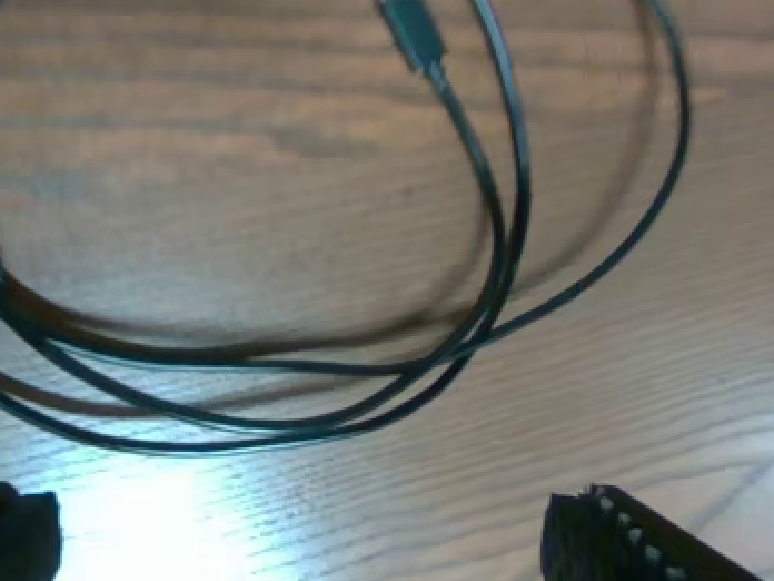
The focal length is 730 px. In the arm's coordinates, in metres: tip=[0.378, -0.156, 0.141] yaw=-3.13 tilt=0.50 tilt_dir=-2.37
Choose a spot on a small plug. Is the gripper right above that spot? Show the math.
Small plug: pixel (403, 7)
Where the gripper would land: (130, 323)
Gap right in the picture ≈ 0.092 m
Gap up in the picture ≈ 0.105 m
Picture right, in the arm's axes = (cos(yaw), sin(yaw)) = (cos(-3.13), sin(-3.13)) = (-1.000, -0.012)
Picture up, in the arm's axes = (-sin(yaw), cos(yaw)) = (0.012, -1.000)
Move = gap right × picture right + gap up × picture up = 0.092 × (-1.000, -0.012) + 0.105 × (0.012, -1.000) = (-0.091, -0.106) m
Goal = tip + move = (0.378, -0.156) + (-0.091, -0.106) = (0.287, -0.262) m
Distance to move = √((-0.091)² + (-0.106)²) = 0.140 m
Lined up (within 0.02 m)? 0.140 ≥ 0.02, so no
